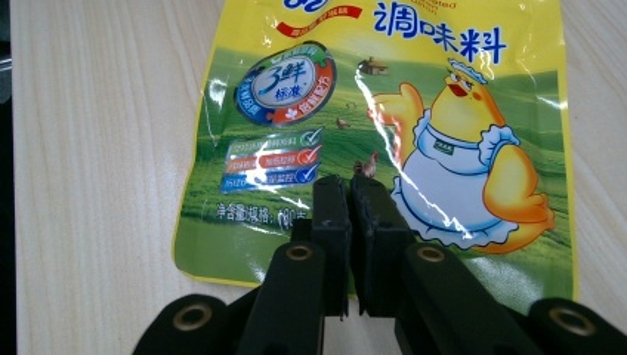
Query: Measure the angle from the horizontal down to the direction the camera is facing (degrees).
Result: About 69 degrees
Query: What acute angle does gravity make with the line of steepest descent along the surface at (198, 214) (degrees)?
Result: About 67 degrees
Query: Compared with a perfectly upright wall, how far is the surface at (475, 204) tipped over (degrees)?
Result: About 81 degrees
